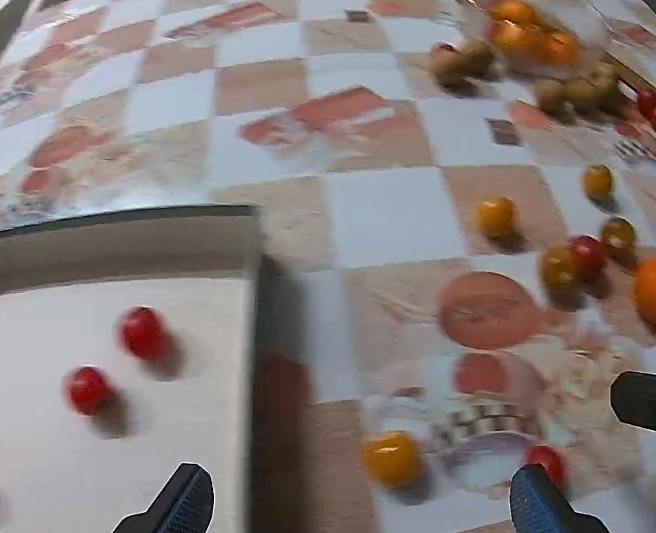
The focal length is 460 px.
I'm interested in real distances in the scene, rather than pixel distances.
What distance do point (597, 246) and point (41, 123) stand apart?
0.392 meters

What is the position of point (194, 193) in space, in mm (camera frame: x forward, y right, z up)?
(252, -75, 43)

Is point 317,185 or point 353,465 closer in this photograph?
point 353,465

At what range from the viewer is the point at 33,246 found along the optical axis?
0.215 metres

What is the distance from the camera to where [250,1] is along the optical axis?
0.383 meters

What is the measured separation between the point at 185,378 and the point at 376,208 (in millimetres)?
129

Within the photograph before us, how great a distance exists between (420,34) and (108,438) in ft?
1.175

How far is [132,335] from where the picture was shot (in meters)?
0.183

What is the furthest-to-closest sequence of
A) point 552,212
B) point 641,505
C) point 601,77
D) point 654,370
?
point 601,77 > point 552,212 > point 654,370 > point 641,505

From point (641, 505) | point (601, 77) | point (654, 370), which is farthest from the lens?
point (601, 77)

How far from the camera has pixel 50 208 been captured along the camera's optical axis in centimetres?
25.4

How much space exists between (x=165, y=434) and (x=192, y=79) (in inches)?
9.90

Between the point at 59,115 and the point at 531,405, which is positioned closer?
the point at 531,405

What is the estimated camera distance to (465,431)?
17.9 centimetres

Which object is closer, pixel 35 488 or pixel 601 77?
pixel 35 488

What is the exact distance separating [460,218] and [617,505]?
16.6cm

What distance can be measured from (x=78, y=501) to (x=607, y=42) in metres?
0.450

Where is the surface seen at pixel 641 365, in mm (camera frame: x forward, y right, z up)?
(192, 161, -45)

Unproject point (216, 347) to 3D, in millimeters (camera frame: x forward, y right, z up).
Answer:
(200, -50, -35)

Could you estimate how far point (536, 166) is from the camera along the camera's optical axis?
0.263 meters

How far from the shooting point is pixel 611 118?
0.297 meters

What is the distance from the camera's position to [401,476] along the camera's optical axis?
15.8 cm

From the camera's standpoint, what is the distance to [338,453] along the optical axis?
6.94 inches
